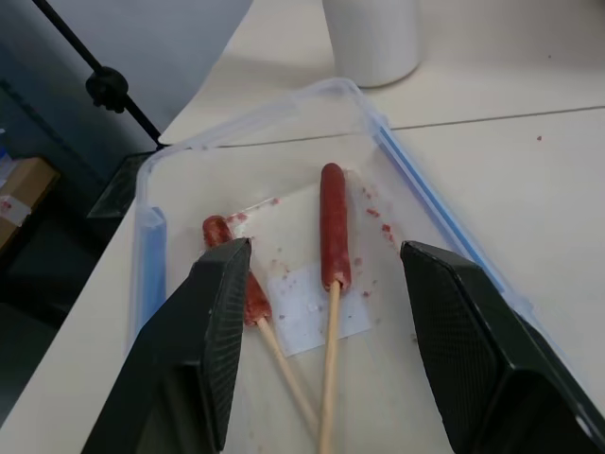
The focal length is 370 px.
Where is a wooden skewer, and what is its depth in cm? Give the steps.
Location: (266, 328)
Edge pixels: (261, 318), (317, 430)
Apparent size = √((317 − 261)² + (430 − 318)²) = 125 px
Real size ≈ 6.8 cm
Depth = focal length × real size / apparent size = 370 × 6.8 / 125 = 20.1 cm
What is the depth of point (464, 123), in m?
0.276
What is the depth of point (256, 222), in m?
0.270
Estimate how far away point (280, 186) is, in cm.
28.4
